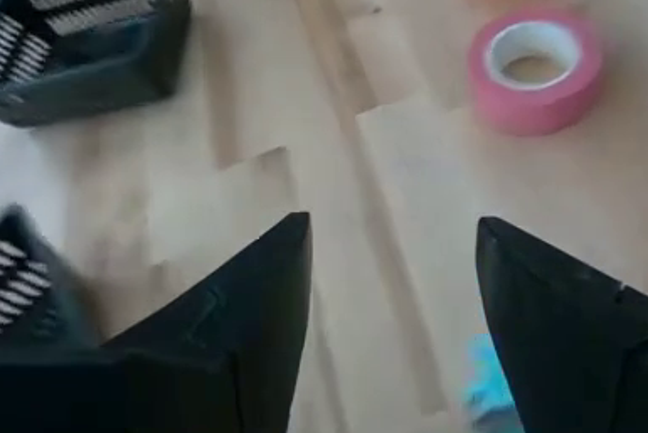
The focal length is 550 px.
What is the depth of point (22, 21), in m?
0.415
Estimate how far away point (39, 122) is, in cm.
38.0
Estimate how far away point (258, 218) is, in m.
0.290
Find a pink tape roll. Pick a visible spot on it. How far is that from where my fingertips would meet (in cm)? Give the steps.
Where the fingertips would meet: pixel (395, 239), depth ≈ 11.0 cm
Pink tape roll: pixel (529, 106), depth ≈ 24.8 cm
Ahead = object depth - fingertip depth = 24.8 - 11.0 = 13.8 cm
Right of the fingertips ≈ 7.4 cm
Down from the fingertips ≈ -3.6 cm
Straight-line distance = sqrt(ahead^2 + right^2 + down^2) = sqrt(13.8^2 + 7.4^2 + (-3.6)^2) = 16.1 cm
